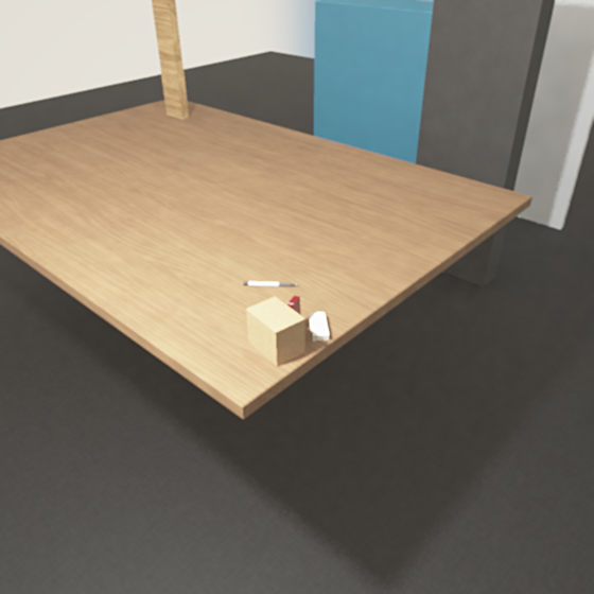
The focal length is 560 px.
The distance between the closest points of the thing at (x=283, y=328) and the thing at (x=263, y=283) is 146mm.
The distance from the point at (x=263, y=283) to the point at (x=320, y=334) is 216mm.
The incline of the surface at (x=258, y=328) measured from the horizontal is 90 deg.
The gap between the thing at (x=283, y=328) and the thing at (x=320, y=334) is 31mm.
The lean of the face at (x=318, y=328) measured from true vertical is 90 deg.
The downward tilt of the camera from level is 34 deg.
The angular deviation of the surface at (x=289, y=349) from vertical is 0 deg.
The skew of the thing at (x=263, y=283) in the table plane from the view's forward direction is 86 deg.
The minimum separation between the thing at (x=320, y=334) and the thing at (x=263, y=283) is 115mm.
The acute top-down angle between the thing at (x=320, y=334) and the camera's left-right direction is 86 deg.
